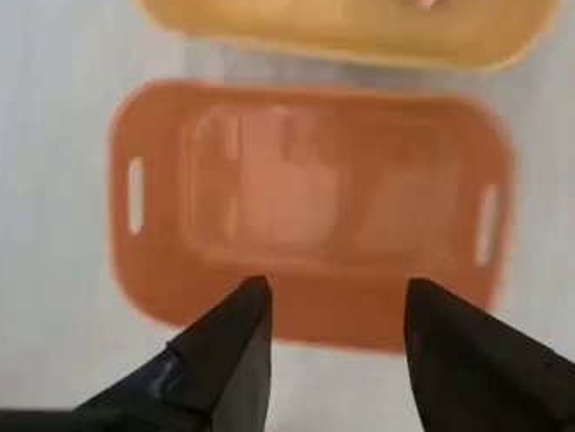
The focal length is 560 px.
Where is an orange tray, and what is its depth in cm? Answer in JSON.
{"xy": [336, 190], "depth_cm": 26.6}
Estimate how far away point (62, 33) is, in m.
0.277
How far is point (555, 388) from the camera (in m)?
0.063
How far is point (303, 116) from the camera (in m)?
0.260
